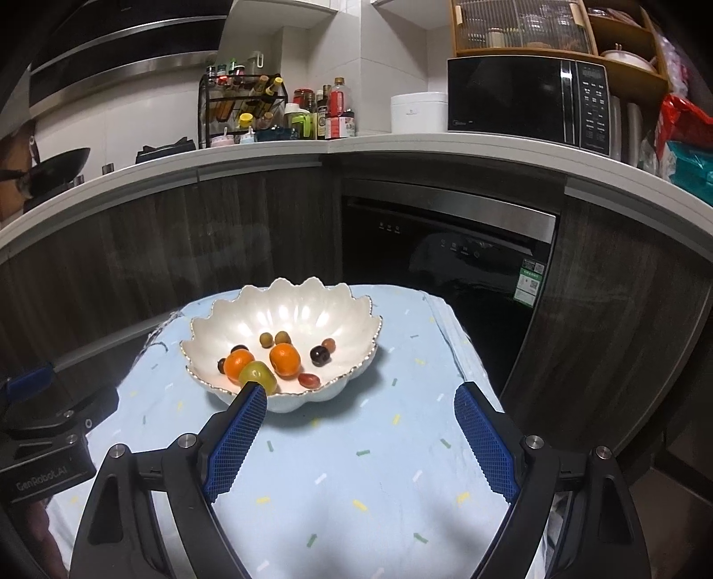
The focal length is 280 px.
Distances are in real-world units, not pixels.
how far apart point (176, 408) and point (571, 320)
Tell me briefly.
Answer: roughly 63.8 centimeters
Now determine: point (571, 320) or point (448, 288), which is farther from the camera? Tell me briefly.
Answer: Point (448, 288), by depth.
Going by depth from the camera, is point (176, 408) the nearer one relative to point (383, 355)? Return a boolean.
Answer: true
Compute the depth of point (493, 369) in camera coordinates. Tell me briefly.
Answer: Maybe 55.3 centimeters.
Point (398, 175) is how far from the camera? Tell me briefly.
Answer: Looks like 57.8 centimeters.
